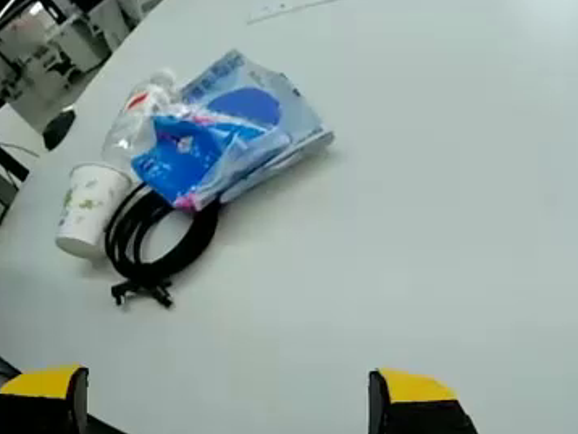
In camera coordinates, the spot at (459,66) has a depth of 276 mm.
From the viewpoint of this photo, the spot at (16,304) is 314 mm away.
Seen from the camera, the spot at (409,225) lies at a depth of 214 mm.
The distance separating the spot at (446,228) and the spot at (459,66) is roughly 177 mm.
